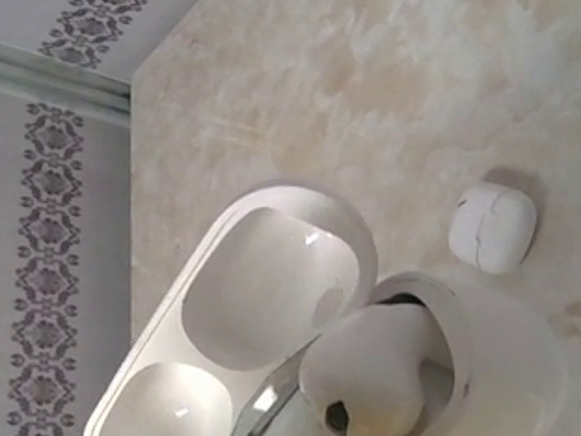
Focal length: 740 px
Operator: Measured side to side, is the small closed white case larger than 1 inch? Answer in JSON.
Robot: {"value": true}
Operator: Tell me the distance between the camera and the small closed white case. Report lengths in inches. Answer in JSON.
Robot: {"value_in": 14.9}
